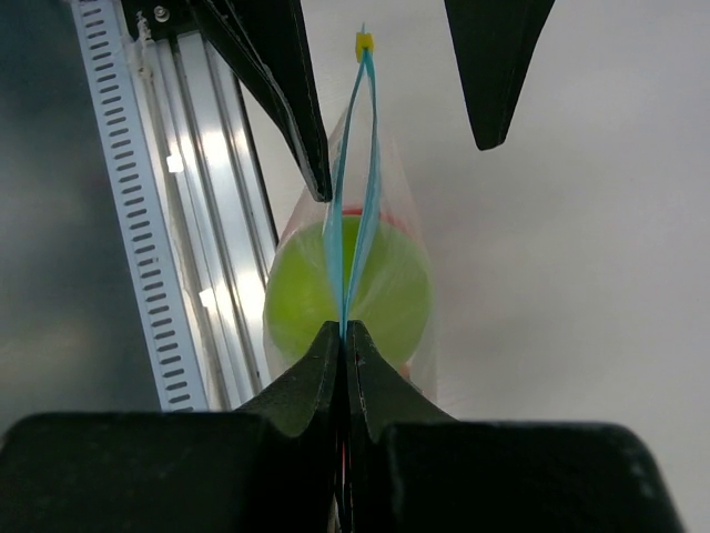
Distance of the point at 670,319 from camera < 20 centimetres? nope
